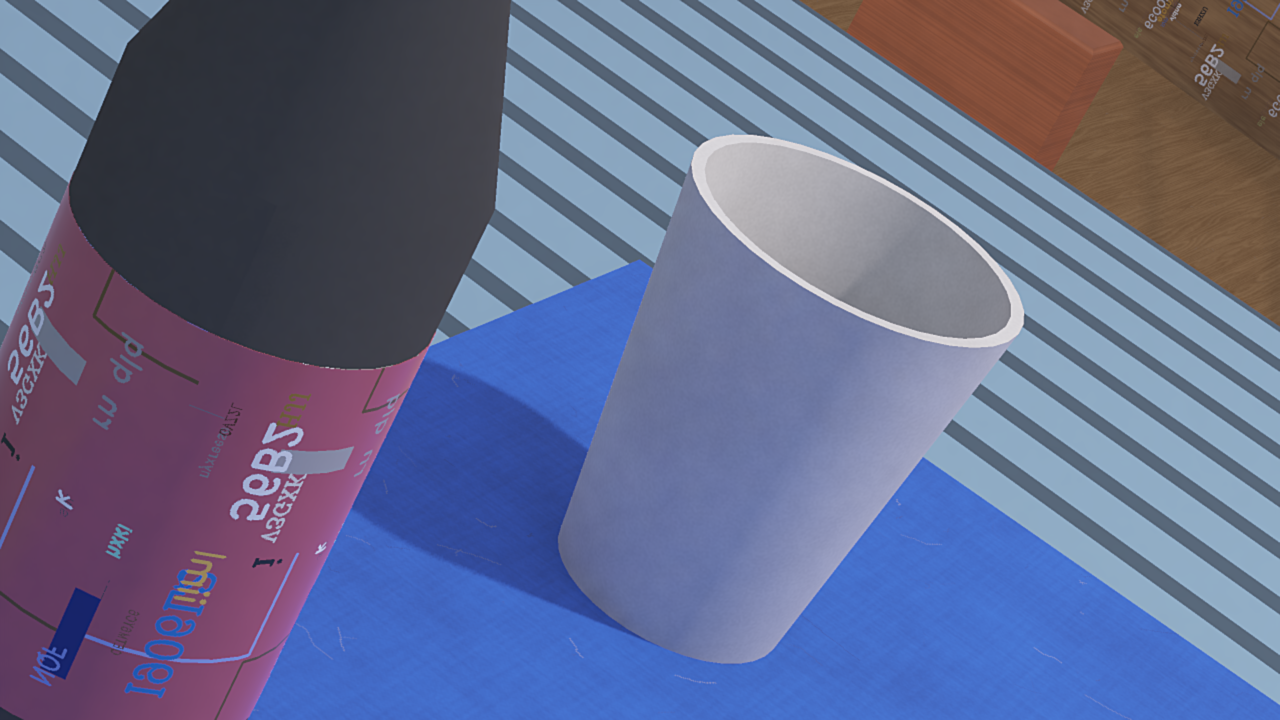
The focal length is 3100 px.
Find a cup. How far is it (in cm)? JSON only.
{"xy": [774, 393], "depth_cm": 62.5}
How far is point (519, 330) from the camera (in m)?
0.759
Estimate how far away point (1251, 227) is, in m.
3.564
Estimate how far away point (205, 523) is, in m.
0.463
